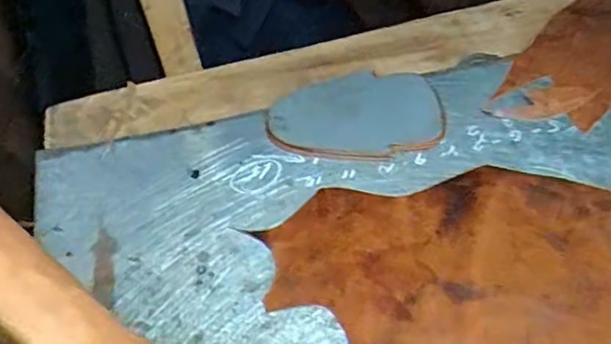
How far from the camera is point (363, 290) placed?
418 mm

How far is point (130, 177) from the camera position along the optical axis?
0.504 metres

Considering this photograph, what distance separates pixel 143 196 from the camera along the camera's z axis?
488 millimetres

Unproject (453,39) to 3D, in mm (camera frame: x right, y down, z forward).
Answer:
(152, -136, 583)

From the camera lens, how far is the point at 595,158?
48.0 centimetres

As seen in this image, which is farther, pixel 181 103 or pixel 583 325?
pixel 181 103

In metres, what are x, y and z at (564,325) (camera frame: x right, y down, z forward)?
(0.177, 0.104, 0.388)

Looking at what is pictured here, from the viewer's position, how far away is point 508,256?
1.378 ft

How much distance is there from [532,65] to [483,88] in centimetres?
6.2

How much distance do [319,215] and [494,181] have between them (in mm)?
148

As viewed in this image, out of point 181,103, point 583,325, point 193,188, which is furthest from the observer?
point 181,103

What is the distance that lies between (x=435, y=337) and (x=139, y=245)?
0.775 ft

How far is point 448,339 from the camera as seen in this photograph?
390 millimetres

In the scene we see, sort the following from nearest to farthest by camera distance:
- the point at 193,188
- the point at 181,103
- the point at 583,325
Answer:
the point at 583,325
the point at 193,188
the point at 181,103

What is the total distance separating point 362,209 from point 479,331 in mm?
130

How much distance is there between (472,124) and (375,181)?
0.109 m

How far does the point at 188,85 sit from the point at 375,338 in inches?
12.42

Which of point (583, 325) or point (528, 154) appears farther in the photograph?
point (528, 154)

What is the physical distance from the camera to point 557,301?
0.398 meters

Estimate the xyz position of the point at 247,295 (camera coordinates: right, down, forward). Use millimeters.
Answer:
(-42, 91, 419)

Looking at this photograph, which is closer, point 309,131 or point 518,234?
point 518,234

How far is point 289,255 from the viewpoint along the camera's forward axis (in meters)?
0.440

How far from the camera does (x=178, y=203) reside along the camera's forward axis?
479mm
